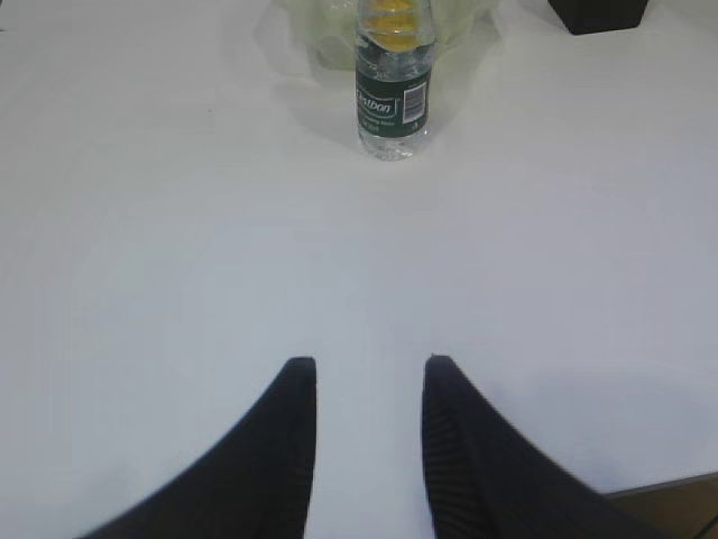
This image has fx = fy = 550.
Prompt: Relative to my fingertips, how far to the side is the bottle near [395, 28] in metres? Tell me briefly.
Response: About 0.021m right, I think.

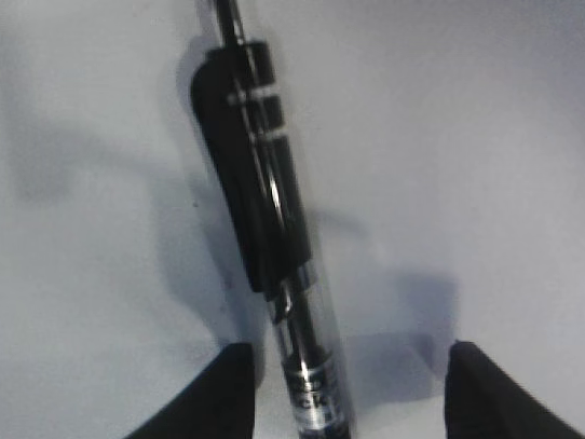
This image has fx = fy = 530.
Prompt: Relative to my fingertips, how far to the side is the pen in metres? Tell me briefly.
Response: About 0.020m left, I think.

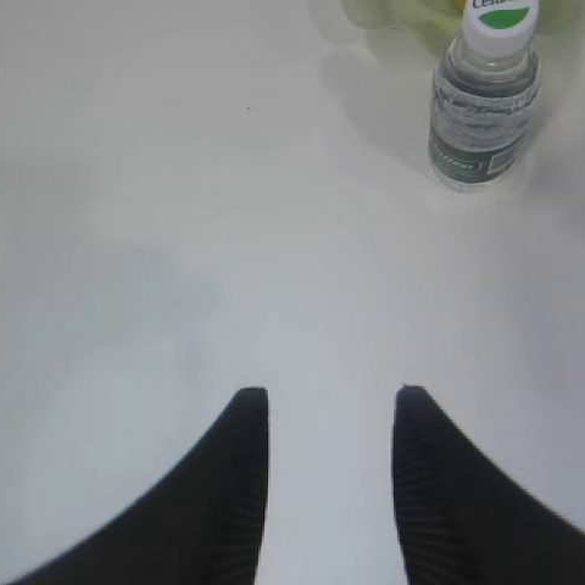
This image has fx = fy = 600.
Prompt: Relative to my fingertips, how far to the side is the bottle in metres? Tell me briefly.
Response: About 0.078m right, I think.

